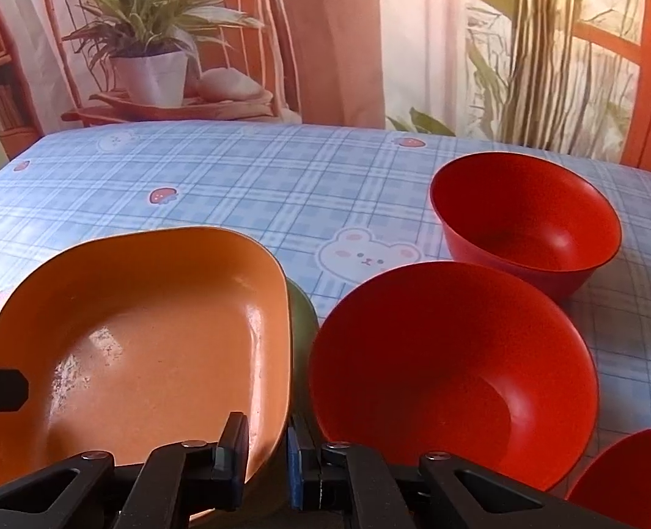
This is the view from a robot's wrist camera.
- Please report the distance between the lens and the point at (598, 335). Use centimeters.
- From the lens, the point at (598, 335) is about 23.3 centimeters away.
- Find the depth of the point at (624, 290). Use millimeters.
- In this image, the depth of the point at (624, 290) is roughly 256 millimeters.
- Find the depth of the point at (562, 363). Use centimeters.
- Measured from the camera, the point at (562, 363) is 18.6 centimeters away.
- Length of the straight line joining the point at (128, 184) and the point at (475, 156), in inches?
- The point at (128, 184) and the point at (475, 156) sit about 11.9 inches from each other.
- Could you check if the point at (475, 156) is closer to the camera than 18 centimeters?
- No
